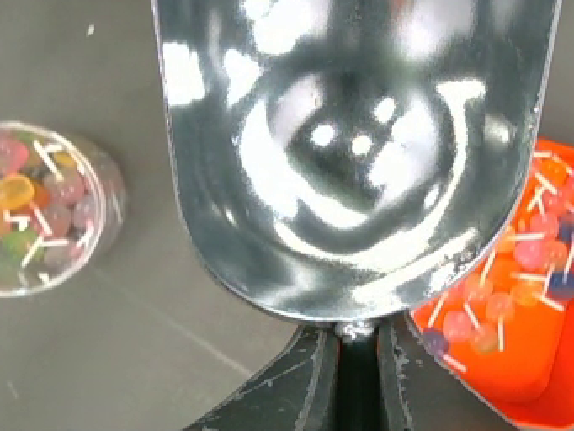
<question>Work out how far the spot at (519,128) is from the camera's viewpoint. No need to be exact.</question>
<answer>approximately 11 cm</answer>
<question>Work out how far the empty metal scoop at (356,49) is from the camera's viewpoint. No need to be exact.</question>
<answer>approximately 11 cm</answer>
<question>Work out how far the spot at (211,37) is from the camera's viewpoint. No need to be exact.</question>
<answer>approximately 11 cm</answer>
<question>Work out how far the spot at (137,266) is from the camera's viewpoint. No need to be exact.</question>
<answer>approximately 44 cm</answer>
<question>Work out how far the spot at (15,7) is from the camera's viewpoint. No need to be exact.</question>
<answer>approximately 42 cm</answer>
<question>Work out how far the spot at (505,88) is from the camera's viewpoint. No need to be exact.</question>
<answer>approximately 11 cm</answer>
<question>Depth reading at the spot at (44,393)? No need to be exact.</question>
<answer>approximately 44 cm</answer>
